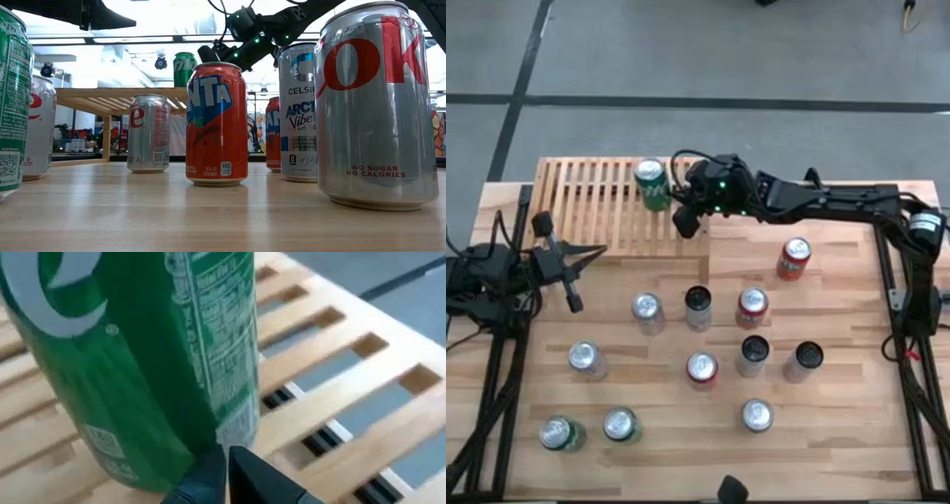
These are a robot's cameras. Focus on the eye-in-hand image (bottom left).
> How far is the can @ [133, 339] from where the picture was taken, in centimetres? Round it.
Close to 8 centimetres.
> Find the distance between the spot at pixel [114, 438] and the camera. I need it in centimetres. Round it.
The camera is 11 centimetres from the spot at pixel [114, 438].
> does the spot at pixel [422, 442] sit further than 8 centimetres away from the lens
yes
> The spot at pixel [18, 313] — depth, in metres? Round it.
About 0.09 metres from the camera.
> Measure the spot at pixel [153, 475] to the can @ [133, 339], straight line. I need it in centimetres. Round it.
5 centimetres or so.
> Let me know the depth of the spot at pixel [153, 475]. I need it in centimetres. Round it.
Its depth is about 12 centimetres.
